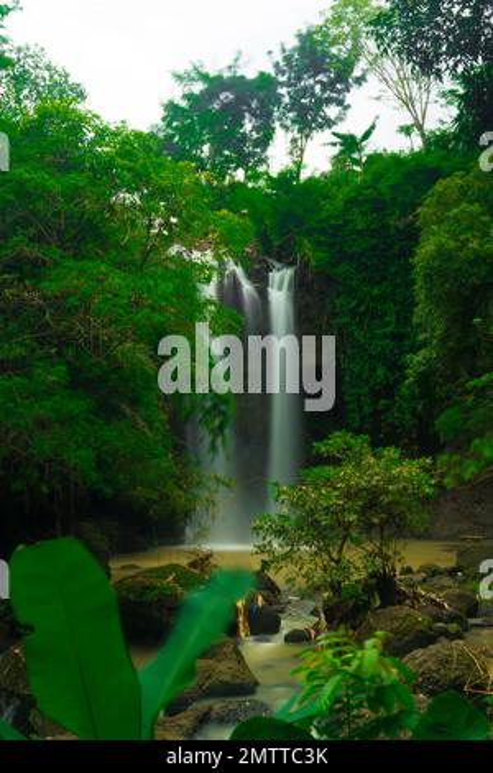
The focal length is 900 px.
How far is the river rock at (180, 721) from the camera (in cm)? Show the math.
Endpoints: (154, 730), (212, 710)
Physical size ≈ 41.6 cm
Size in the image = sqrt((212 - 154)^2 + (730 - 710)^2) = 61 px
Depth = focal length * physical size / size in the image = 900 * 41.6 / 61 = 613.8 cm
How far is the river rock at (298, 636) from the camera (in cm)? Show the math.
Endpoints: (284, 637), (312, 636)
Physical size ≈ 28.7 cm
Size in the image = sqrt((312 - 284)^2 + (637 - 636)^2) = 28 px
Depth = focal length * physical size / size in the image = 900 * 28.7 / 28 = 922.5 cm
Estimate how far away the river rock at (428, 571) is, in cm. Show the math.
Endpoints: (416, 572), (444, 569)
Physical size ≈ 38.0 cm
Size in the image = sqrt((444 - 416)^2 + (572 - 569)^2) = 28 px
Depth = focal length * physical size / size in the image = 900 * 38.0 / 28 = 1221.4 cm
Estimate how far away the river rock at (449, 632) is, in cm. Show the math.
Endpoints: (434, 631), (464, 631)
Physical size ≈ 29.1 cm
Size in the image = 464 - 434 = 30 px
Depth = focal length * physical size / size in the image = 900 * 29.1 / 30 = 873.0 cm
